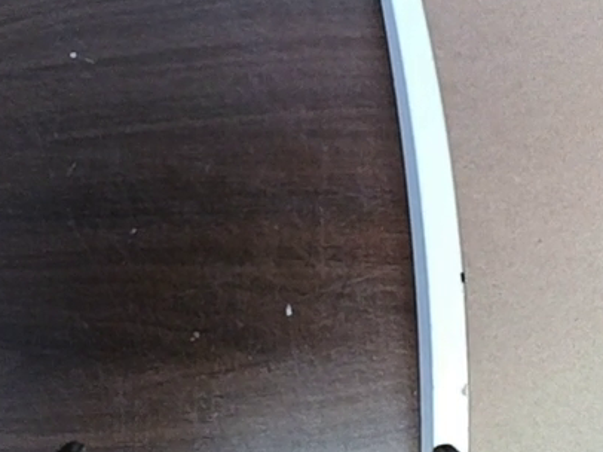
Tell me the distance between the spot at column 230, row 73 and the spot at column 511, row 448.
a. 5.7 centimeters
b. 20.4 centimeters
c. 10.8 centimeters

b

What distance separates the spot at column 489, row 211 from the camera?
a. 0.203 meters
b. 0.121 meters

a

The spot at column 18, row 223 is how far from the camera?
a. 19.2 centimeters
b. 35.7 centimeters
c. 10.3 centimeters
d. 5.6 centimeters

a

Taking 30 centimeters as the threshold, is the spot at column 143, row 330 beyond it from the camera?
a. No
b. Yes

a

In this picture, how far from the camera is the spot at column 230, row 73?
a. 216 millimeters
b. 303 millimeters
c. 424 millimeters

a

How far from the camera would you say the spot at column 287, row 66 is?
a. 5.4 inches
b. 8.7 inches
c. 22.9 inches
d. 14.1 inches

b

